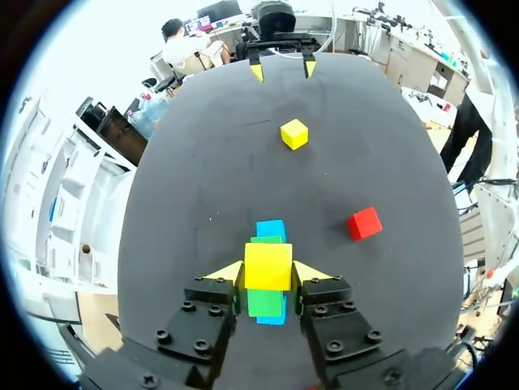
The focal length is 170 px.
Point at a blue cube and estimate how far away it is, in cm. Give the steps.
Position in the image: (271, 227)
Endpoints: (256, 231), (285, 231)
Size in the image = 285 - 256 = 29 px
Actual size ≈ 3.2 cm
Depth = focal length × actual size / size in the image = 170 × 3.2 / 29 = 18.8 cm
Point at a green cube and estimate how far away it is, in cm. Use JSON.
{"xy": [263, 302], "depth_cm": 13.5}
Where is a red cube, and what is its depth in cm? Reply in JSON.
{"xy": [365, 223], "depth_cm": 17.4}
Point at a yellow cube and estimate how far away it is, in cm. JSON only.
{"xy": [268, 260], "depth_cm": 10.5}
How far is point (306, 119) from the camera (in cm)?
28.5
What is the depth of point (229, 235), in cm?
22.9
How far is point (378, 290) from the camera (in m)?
0.16
